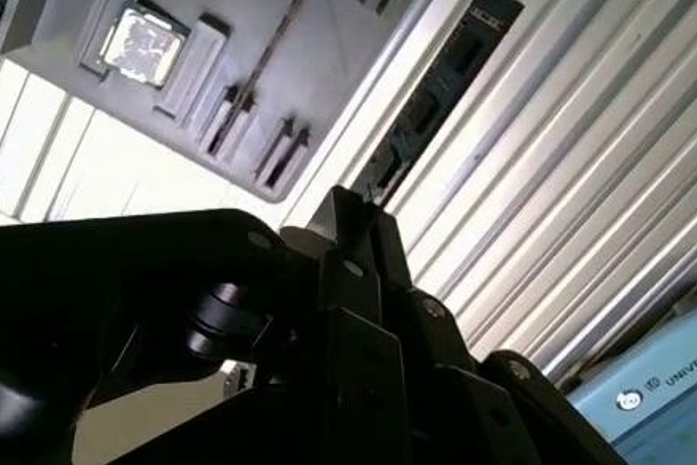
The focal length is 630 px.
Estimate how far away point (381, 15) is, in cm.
31.9
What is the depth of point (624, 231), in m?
0.389
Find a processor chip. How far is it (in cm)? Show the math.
Location: (142, 48)
Endpoints: (110, 30), (174, 62)
Apparent size = √((174 - 110)² + (62 - 30)²) = 72 px
Physical size ≈ 3.5 cm
Depth = focal length · physical size / apparent size = 630 · 3.5 / 72 = 30.6 cm
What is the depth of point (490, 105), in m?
0.352
